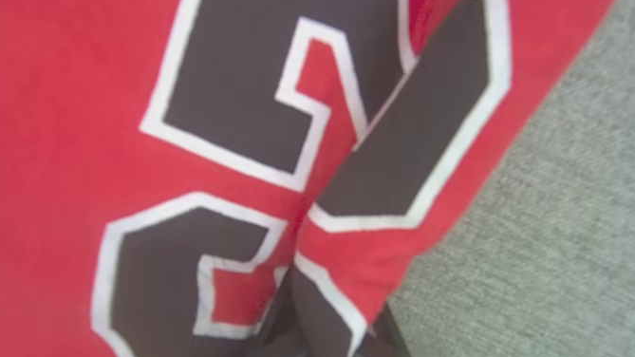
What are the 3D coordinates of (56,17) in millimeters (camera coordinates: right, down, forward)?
(-54, -33, 99)

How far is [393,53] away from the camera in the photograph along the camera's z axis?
0.091 meters

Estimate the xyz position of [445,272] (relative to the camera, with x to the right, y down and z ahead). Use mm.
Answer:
(27, 20, 98)

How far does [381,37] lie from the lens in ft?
0.298

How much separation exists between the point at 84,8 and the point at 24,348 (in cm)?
7.5

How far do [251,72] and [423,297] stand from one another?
58mm

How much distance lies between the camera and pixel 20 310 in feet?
0.335

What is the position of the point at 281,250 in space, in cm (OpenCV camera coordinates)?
(-0.7, 1.5, 9.4)

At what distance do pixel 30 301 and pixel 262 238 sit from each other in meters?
0.056

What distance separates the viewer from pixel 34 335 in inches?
3.93

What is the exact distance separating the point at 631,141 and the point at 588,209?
1.5 cm

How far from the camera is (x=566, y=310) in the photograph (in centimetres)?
9.5

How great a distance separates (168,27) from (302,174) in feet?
0.130

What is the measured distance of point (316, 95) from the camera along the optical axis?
0.302 ft

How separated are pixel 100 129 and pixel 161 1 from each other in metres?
0.029

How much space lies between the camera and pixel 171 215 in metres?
0.096

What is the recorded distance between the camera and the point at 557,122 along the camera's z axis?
0.315 ft

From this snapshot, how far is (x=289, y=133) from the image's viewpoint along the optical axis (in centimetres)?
9.3
